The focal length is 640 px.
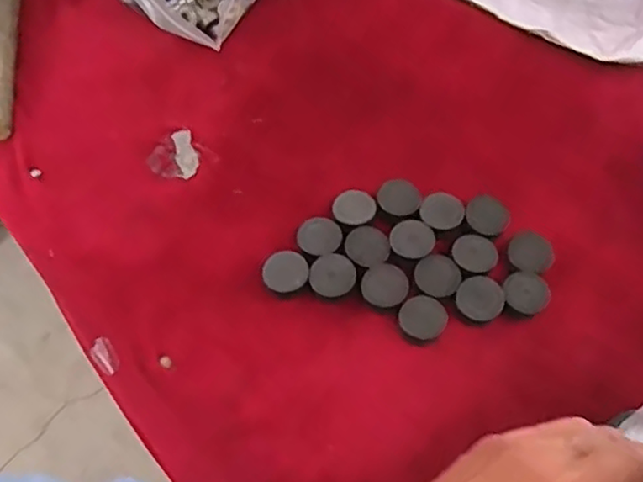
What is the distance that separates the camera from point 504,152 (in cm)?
53.4

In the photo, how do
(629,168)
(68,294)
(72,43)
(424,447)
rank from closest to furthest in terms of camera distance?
1. (424,447)
2. (68,294)
3. (629,168)
4. (72,43)

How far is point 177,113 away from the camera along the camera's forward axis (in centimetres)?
54.7

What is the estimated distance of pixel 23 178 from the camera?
0.517 meters

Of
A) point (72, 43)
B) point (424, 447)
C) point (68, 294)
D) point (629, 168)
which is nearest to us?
point (424, 447)

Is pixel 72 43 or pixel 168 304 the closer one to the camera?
pixel 168 304

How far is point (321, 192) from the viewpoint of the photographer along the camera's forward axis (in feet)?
1.650

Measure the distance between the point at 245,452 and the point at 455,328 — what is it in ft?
0.547

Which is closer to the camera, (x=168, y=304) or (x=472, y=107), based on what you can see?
(x=168, y=304)

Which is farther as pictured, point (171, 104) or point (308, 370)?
point (171, 104)

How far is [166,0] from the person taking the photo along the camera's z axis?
57.2cm

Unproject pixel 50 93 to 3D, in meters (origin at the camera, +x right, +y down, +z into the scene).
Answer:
(-0.233, -0.126, 0.559)

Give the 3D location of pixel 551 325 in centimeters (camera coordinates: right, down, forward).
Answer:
(16.6, 6.1, 45.2)

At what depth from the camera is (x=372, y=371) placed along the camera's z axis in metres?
0.436

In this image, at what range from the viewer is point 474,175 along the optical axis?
1.737 feet

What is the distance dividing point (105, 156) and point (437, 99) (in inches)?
11.18

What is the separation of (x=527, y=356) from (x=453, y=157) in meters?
0.182

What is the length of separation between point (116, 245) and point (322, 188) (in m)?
0.164

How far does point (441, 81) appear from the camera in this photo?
0.566 meters

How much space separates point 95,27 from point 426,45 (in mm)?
297

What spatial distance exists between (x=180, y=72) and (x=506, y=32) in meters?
0.296

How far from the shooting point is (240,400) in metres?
0.431

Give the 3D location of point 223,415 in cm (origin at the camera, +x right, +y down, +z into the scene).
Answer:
(-6.6, 11.8, 42.4)
